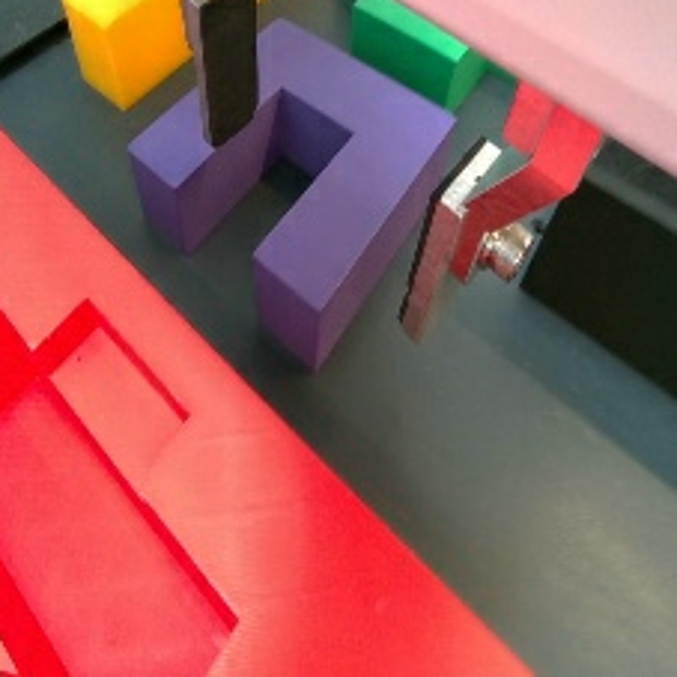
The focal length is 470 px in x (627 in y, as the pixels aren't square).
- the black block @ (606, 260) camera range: 16.4 centimeters.
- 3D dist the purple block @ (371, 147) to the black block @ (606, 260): 9.1 centimeters.
